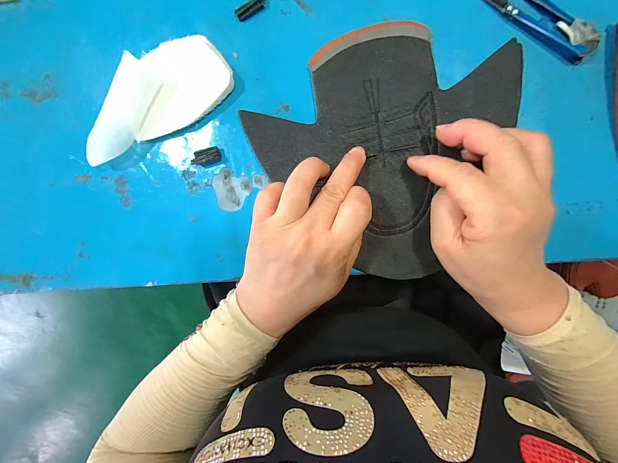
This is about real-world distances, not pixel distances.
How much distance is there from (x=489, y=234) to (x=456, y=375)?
0.306 ft

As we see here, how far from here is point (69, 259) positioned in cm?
26.2

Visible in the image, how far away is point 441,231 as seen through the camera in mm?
189

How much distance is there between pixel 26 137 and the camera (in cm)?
25.0

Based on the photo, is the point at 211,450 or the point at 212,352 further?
the point at 212,352

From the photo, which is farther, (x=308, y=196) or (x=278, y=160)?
(x=278, y=160)

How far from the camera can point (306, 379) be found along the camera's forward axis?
0.618 ft

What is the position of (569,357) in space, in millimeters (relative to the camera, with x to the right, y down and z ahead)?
(180, 87, 187)

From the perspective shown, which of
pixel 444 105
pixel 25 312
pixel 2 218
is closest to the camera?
pixel 444 105

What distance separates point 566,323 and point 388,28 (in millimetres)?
246

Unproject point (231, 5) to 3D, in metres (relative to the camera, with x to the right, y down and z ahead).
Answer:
(-0.062, -0.181, 0.216)

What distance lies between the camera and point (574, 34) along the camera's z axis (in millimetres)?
194

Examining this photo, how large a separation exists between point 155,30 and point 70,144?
12.8 cm

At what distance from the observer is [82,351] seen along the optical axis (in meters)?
1.447

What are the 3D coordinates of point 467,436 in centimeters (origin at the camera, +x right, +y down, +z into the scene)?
(8.4, 10.9, 14.3)

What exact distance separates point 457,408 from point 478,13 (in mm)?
272

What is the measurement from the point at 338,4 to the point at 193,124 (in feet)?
0.487

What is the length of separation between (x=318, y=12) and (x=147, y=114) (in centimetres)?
15.9

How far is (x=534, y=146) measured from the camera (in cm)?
16.7

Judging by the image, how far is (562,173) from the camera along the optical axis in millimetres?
216

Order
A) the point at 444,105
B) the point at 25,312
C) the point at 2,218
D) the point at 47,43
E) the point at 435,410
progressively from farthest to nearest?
the point at 25,312 → the point at 2,218 → the point at 47,43 → the point at 444,105 → the point at 435,410

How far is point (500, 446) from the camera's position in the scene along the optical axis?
13.8 centimetres

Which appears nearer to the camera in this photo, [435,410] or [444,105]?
[435,410]
